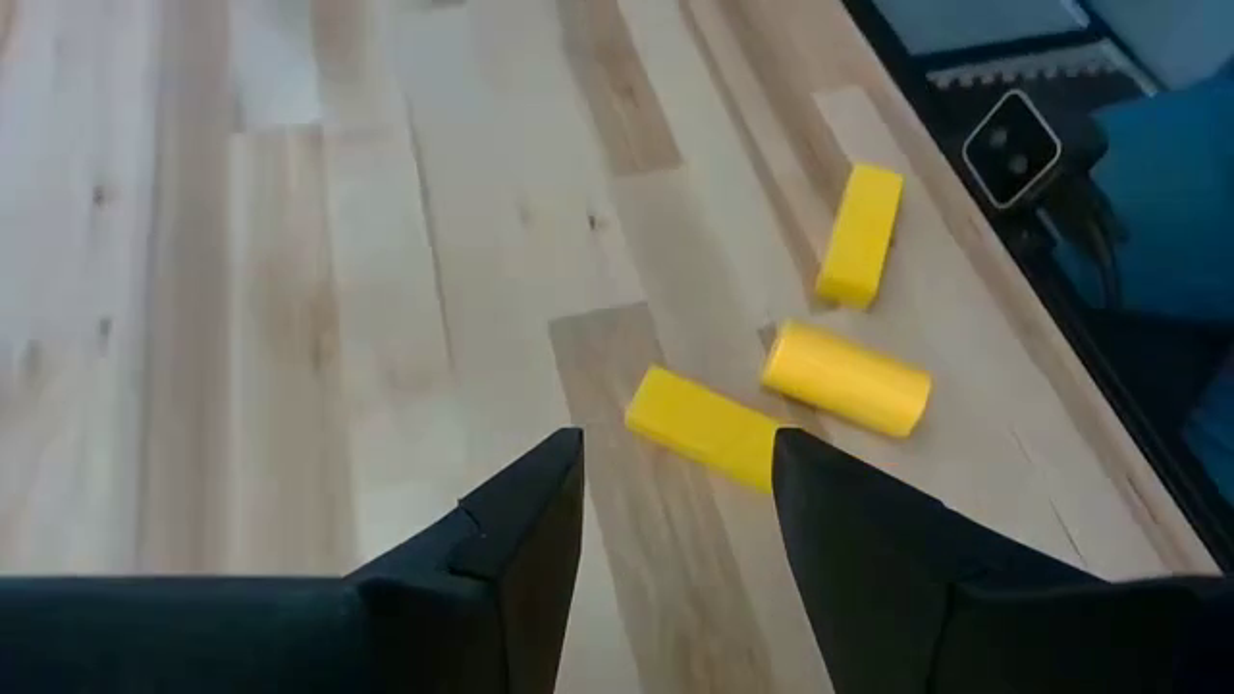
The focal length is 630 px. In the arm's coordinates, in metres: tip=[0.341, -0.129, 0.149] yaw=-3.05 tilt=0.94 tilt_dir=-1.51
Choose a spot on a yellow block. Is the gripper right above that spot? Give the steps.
Yellow block: at (851, 272)
Where the gripper would land: (639, 618)
Offset right in the image: about 0.095 m
Offset up in the image: about 0.140 m
Image right, in the arm's axes = (cos(yaw), sin(yaw)) = (cos(-3.05), sin(-3.05)) = (-0.996, -0.091)
Image up, in the arm's axes = (-sin(yaw), cos(yaw)) = (0.091, -0.996)
Move = offset right * image right + offset up * image up = 0.095 * (-0.996, -0.091) + 0.140 * (0.091, -0.996) = (-0.082, -0.148) m
Target = tip + move = (0.341, -0.129) + (-0.082, -0.148) = (0.259, -0.277) m
Length of the move = sqrt((-0.082)^2 + (-0.148)^2) = 0.169 m
Lined up (within 0.02 m)? 0.169 >= 0.02, so no
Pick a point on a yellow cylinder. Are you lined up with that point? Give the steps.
Yellow cylinder: at (824, 369)
Where the gripper would land: (639, 618)
Offset right in the image: about 0.071 m
Offset up in the image: about 0.085 m
Image right, in the arm's axes = (cos(yaw), sin(yaw)) = (cos(-3.05), sin(-3.05)) = (-0.996, -0.091)
Image up, in the arm's axes = (-sin(yaw), cos(yaw)) = (0.091, -0.996)
Move = offset right * image right + offset up * image up = 0.071 * (-0.996, -0.091) + 0.085 * (0.091, -0.996) = (-0.063, -0.091) m
Target = tip + move = (0.341, -0.129) + (-0.063, -0.091) = (0.278, -0.220) m
Length of the move = sqrt((-0.063)^2 + (-0.091)^2) = 0.111 m
Lined up (within 0.02 m)? 0.111 >= 0.02, so no
